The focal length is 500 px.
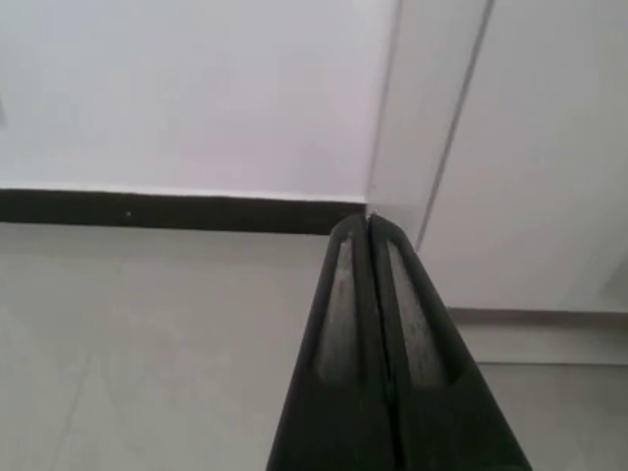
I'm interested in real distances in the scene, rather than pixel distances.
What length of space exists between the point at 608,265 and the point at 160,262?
0.651 metres

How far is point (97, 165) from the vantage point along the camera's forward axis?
79.1 cm

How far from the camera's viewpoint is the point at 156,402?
0.662m

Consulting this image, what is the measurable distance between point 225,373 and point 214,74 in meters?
0.419

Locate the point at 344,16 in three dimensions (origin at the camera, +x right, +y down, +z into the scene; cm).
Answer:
(3.9, -28.7, 66.4)

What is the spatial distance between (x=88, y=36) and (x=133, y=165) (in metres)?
0.198

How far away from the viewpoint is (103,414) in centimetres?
64.5

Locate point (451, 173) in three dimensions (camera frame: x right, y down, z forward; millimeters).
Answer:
(135, -61, 492)

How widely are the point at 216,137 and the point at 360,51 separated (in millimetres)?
250

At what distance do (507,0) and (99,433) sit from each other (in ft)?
2.131

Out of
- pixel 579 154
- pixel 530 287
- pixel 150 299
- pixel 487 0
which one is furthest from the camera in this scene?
pixel 150 299

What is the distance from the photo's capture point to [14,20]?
652 mm

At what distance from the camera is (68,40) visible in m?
0.671

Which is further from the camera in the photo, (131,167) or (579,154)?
(131,167)

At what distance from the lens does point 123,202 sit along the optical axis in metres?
0.828

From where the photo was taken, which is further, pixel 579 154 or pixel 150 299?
pixel 150 299

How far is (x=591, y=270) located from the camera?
1.990 feet

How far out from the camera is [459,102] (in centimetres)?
44.2

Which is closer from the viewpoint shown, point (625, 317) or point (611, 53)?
point (611, 53)

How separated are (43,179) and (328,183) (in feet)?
1.488

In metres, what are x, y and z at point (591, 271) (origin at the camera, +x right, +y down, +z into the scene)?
(0.344, 0.045, 0.609)

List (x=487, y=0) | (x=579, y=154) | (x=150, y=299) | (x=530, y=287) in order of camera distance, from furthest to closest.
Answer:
(x=150, y=299)
(x=530, y=287)
(x=579, y=154)
(x=487, y=0)

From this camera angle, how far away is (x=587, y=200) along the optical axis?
529 mm
